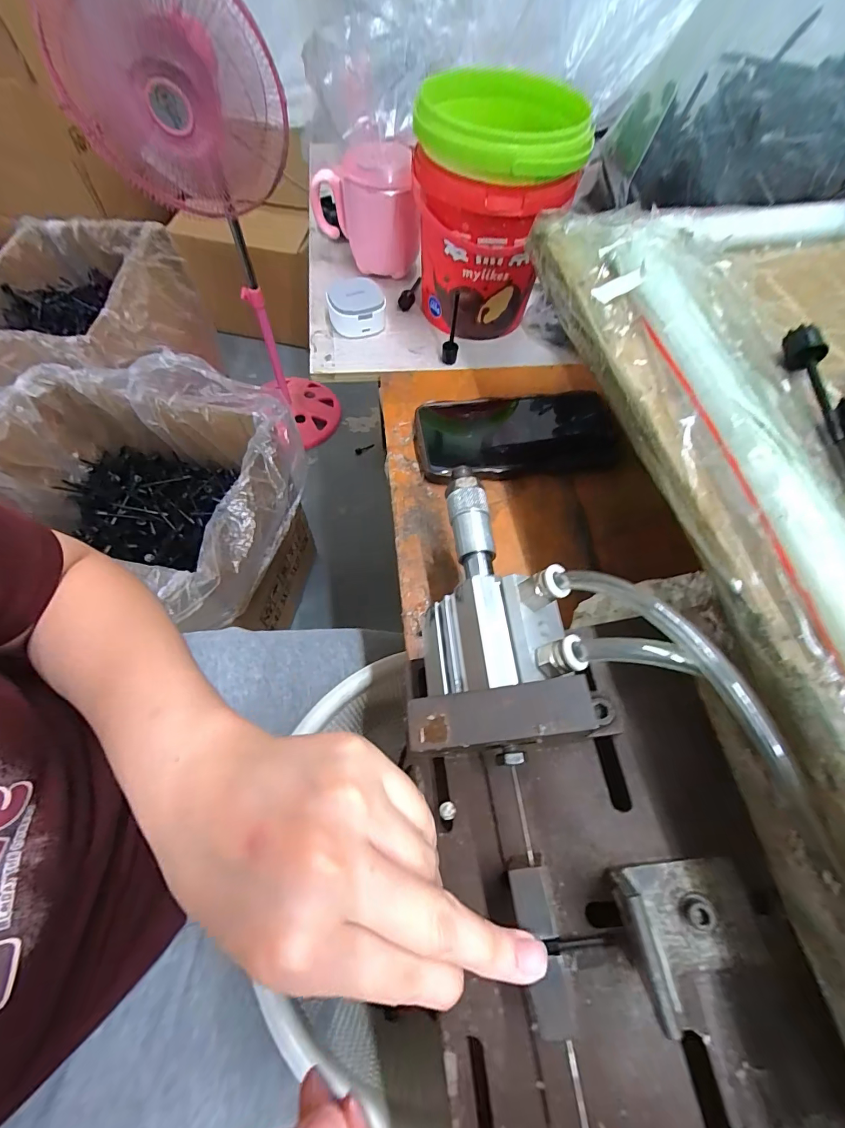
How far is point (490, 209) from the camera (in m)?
0.315
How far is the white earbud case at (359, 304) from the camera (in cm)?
41.8
